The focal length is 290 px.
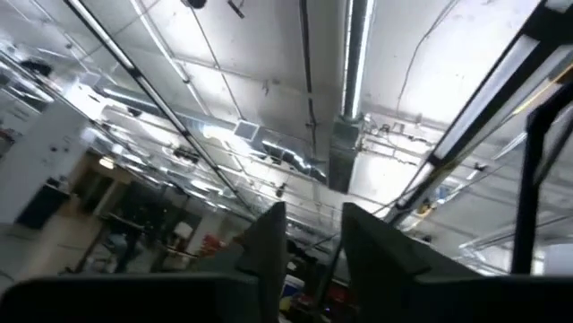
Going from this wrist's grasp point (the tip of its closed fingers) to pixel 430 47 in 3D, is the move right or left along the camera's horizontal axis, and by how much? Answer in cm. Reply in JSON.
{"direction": "right", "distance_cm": 66.4}

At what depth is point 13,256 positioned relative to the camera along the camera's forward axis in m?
3.18

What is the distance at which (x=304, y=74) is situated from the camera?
6.055 feet

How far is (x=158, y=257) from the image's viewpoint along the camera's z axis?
145.24 inches

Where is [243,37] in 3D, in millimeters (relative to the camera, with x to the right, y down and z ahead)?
(-273, -769, 1753)

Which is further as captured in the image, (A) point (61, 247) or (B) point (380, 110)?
(A) point (61, 247)

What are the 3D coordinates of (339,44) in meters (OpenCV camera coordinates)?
(0.273, -0.643, 1.552)

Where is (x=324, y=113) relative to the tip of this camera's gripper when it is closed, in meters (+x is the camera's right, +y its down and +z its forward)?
(0.248, -0.388, 2.002)

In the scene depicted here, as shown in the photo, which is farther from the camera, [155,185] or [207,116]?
[155,185]

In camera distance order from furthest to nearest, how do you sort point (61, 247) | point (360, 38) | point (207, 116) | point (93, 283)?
point (61, 247) > point (207, 116) > point (360, 38) > point (93, 283)

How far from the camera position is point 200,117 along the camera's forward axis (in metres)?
2.73

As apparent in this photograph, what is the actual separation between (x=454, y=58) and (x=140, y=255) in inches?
152.20

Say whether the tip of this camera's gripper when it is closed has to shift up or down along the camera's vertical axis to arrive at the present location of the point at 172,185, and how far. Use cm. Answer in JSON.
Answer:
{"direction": "down", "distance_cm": 28.0}

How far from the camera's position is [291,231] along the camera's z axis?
401.7 cm

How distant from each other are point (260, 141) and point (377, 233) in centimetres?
261.5

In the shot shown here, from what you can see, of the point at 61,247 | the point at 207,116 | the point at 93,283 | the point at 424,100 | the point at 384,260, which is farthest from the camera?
the point at 61,247

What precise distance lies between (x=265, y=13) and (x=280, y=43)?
0.618 feet

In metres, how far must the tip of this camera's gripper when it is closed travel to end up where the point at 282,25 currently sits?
1.67

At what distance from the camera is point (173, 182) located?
412.8cm

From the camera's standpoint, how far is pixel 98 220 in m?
3.66

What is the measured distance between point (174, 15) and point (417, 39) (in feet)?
4.72

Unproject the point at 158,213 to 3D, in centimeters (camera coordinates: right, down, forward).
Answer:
(-177.2, 67.0, 390.7)

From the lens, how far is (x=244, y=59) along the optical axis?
6.305 ft

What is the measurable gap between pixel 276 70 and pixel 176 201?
2842mm

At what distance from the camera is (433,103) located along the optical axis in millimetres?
1659

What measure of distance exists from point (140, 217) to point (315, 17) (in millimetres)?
3480
